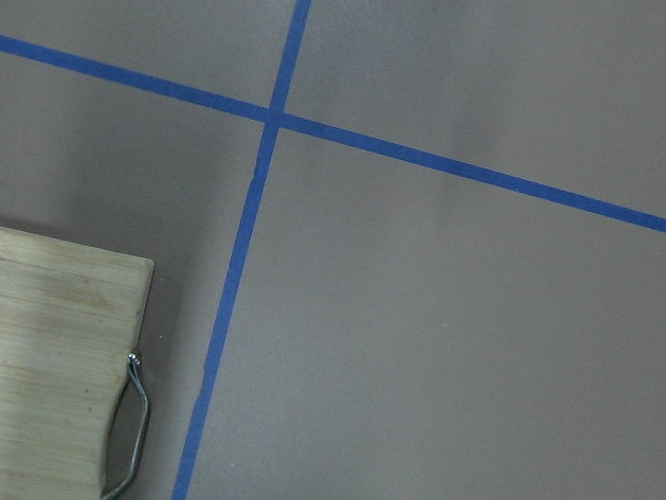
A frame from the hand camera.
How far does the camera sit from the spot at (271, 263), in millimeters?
344 millimetres.
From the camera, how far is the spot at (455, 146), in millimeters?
353 millimetres.
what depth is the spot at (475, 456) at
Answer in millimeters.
364 millimetres.
